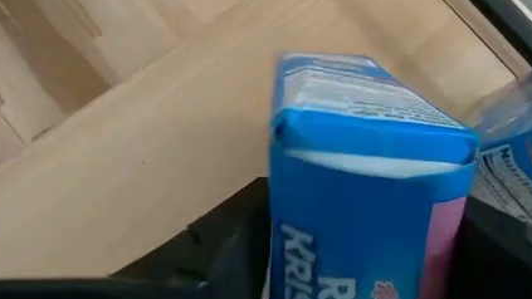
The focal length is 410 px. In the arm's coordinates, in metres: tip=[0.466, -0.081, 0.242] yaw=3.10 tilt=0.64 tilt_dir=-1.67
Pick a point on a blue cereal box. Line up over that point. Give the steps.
Blue cereal box: at (371, 153)
Where the gripper would land: (348, 191)
Error right in the picture ≈ -0.002 m
Error up in the picture ≈ 0.002 m
Picture right, in the arm's axes = (cos(yaw), sin(yaw)) = (cos(3.10), sin(3.10)) = (-0.999, 0.042)
Picture up, in the arm's axes = (-sin(yaw), cos(yaw)) = (-0.042, -0.999)
Move = error right * picture right + error up * picture up = -0.002 * (-0.999, 0.042) + 0.002 * (-0.042, -0.999) = (0.002, -0.002) m
Goal = tip + move = (0.466, -0.081) + (0.002, -0.002) = (0.468, -0.083) m
Distance to move = sqrt(0.002^2 + (-0.002)^2) = 0.003 m
Lined up already (within 0.02 m)? 0.003 < 0.02, so yes
